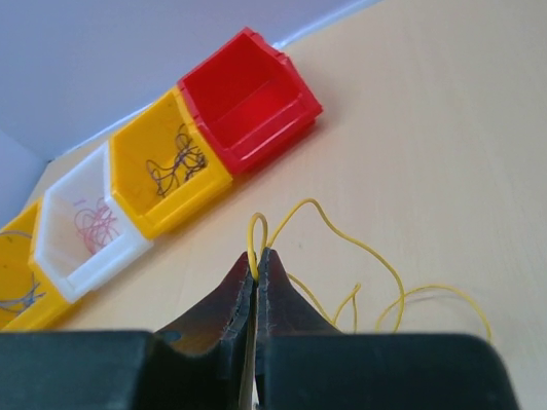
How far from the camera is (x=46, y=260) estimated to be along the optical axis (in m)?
0.461

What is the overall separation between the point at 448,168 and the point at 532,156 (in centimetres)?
5.9

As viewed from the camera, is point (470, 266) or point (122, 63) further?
point (122, 63)

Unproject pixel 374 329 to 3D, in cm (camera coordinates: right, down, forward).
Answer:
(7.2, 8.8, 28.7)

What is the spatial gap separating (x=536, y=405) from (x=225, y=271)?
26.8cm

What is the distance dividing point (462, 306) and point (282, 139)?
0.248 meters

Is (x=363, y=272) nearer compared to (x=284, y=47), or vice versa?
(x=363, y=272)

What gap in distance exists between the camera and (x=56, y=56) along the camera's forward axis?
2.322 feet

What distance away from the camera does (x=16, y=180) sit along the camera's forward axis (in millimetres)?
868

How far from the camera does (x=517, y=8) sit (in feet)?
1.314

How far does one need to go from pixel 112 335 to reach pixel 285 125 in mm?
410

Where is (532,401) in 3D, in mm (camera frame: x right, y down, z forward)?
(141, 107, 218)

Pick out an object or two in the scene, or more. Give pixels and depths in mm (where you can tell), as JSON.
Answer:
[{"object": "tabletop", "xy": [478, 112], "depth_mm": 351}, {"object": "yellow wire", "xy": [314, 202]}]

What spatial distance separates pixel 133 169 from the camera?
20.94 inches

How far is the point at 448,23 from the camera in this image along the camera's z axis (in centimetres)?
44.3

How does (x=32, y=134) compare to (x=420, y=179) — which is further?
(x=32, y=134)

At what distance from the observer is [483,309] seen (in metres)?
0.257

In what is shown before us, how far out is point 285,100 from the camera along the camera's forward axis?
516 mm
